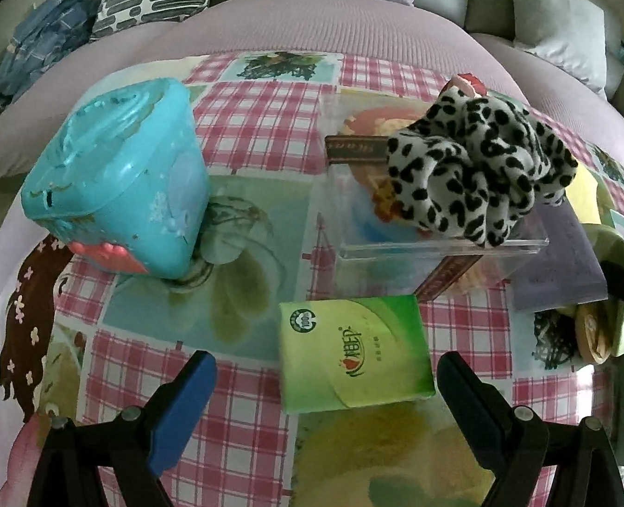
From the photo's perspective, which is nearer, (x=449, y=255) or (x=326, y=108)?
(x=449, y=255)

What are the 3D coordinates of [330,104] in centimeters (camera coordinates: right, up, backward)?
(0.8, 7.5, -12.8)

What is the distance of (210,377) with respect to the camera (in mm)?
101

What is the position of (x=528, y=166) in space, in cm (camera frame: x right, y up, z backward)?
(6.3, 2.7, -6.3)

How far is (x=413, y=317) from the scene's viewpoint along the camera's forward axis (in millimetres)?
114

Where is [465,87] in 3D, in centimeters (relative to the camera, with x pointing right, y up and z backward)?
(10.6, 12.0, -15.5)

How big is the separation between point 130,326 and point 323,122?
0.147 meters

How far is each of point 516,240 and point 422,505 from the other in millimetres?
133

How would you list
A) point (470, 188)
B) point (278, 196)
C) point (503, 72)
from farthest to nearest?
point (503, 72) → point (278, 196) → point (470, 188)

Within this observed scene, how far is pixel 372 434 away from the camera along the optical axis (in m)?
0.111

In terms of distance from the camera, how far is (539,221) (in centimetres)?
9.6

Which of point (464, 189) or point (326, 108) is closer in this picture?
point (464, 189)

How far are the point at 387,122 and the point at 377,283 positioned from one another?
0.248 ft

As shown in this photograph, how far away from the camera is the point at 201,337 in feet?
0.436

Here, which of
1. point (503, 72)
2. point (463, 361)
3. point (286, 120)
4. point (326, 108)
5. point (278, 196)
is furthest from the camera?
point (503, 72)

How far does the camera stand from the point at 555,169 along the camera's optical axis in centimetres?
7.1

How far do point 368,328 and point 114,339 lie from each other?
0.456ft

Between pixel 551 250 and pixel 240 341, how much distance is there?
179 mm

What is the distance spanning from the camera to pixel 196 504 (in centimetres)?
9.0

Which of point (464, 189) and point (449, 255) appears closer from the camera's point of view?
point (464, 189)

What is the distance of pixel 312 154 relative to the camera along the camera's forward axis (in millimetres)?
193

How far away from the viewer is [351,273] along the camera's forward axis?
0.347 ft

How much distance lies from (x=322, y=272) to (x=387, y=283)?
4.3 centimetres
